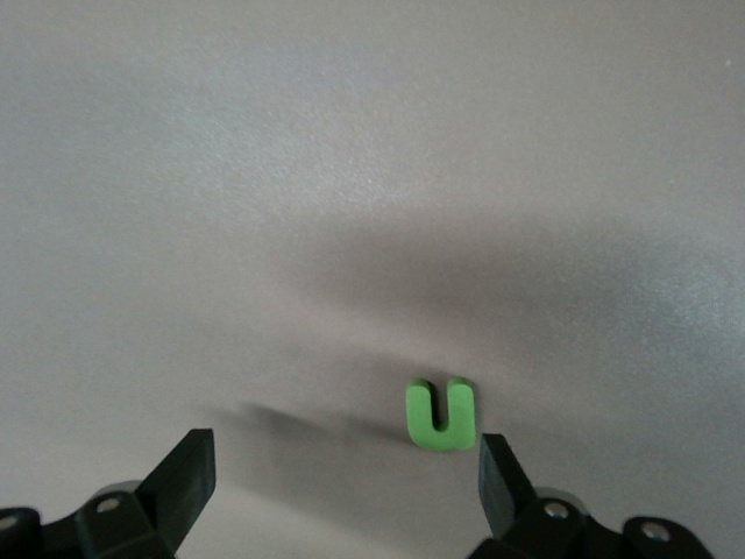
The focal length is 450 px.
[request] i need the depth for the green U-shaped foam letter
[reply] about 15.9cm
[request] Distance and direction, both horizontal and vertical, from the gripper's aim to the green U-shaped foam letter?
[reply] right by 3.8cm / up by 1.0cm
